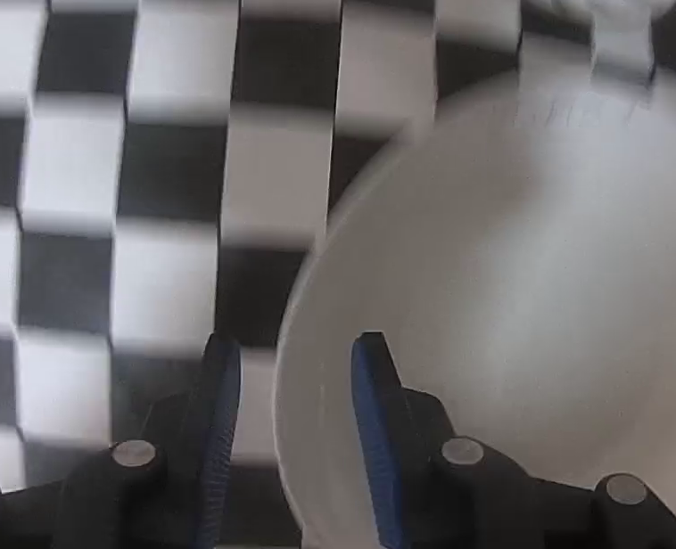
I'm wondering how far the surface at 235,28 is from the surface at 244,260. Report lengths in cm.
approx. 9.3cm

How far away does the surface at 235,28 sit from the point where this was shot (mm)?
approx. 199mm

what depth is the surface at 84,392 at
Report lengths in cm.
approx. 20.1cm

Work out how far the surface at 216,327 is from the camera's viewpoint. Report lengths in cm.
approx. 20.8cm

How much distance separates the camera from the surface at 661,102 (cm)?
approx. 23.9cm

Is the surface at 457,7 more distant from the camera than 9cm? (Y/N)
Y

